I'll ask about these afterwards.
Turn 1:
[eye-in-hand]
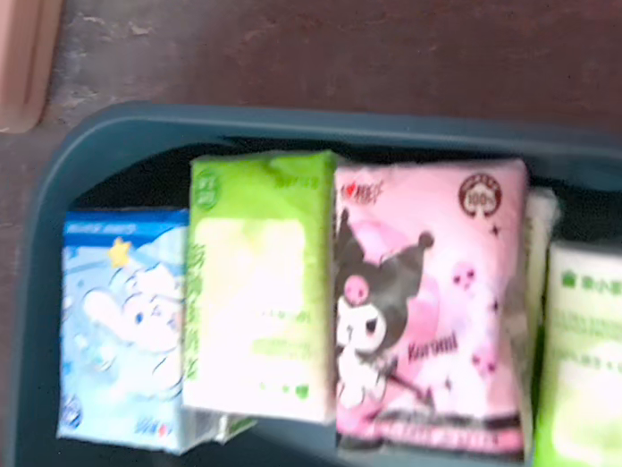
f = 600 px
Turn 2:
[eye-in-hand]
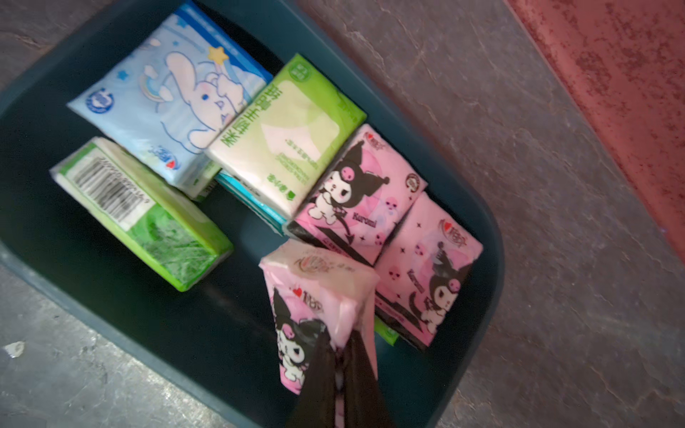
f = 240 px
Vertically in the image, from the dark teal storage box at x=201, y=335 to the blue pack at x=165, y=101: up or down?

up

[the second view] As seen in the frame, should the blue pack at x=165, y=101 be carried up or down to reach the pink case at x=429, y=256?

down

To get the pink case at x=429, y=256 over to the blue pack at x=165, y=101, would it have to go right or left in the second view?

left

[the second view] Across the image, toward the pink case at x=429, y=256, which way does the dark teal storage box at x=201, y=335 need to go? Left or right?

right

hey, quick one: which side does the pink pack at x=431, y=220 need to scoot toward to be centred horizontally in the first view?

left

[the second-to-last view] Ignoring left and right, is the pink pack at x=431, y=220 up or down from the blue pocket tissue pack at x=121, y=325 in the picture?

up

